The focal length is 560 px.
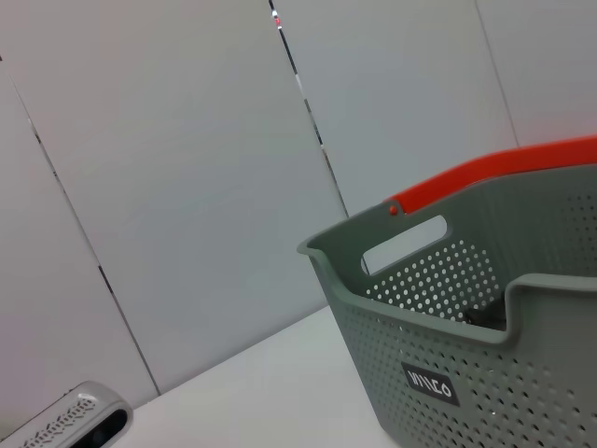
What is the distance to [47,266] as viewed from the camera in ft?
2.624

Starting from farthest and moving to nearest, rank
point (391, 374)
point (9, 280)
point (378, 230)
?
point (9, 280) → point (378, 230) → point (391, 374)

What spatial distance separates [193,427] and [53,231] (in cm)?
33.8

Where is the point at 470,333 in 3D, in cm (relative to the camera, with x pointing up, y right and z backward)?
(-6.1, 9.4, -32.0)

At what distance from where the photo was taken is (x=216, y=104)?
0.860 meters

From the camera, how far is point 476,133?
0.655 meters

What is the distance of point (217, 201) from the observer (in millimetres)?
870

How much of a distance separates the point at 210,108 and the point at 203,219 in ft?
0.554

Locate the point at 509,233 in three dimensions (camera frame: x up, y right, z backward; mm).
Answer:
(-9, 219, -606)

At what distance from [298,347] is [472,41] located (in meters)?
0.466

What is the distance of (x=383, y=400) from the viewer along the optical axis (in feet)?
1.597

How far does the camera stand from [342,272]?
55.3 centimetres

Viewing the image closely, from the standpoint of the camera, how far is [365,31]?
755mm

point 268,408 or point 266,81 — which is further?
point 266,81

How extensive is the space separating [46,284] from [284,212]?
36.1 cm

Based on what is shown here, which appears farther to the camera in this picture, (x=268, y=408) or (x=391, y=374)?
(x=268, y=408)

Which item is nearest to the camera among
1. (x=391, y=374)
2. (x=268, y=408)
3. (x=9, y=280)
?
(x=391, y=374)

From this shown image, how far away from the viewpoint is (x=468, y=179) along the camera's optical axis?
0.608 m

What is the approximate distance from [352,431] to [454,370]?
240 millimetres

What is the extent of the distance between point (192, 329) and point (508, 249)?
1.597 feet

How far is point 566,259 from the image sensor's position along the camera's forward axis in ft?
1.874

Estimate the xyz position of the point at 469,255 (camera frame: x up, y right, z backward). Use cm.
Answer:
(-3.3, 17.9, -61.3)

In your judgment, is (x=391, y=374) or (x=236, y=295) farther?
(x=236, y=295)
